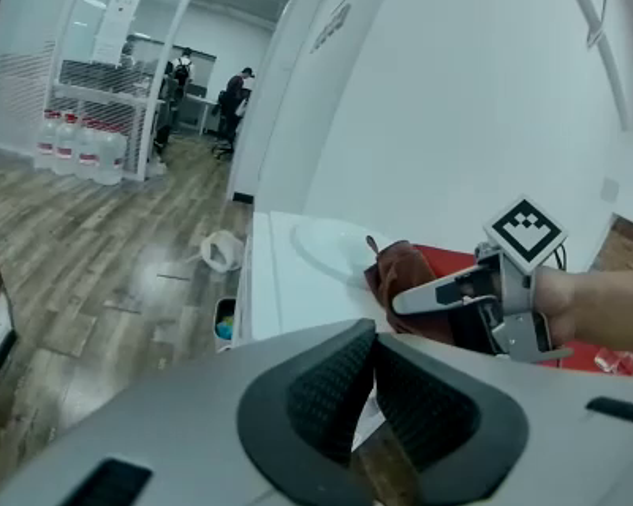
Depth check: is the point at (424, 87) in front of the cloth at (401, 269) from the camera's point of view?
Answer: no
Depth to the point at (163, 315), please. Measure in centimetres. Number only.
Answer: 111.7
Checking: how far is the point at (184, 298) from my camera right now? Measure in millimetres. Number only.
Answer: 1254
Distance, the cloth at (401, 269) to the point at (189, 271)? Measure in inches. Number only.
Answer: 57.1
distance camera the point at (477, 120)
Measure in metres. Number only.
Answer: 0.569
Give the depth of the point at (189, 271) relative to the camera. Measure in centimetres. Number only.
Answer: 142.4
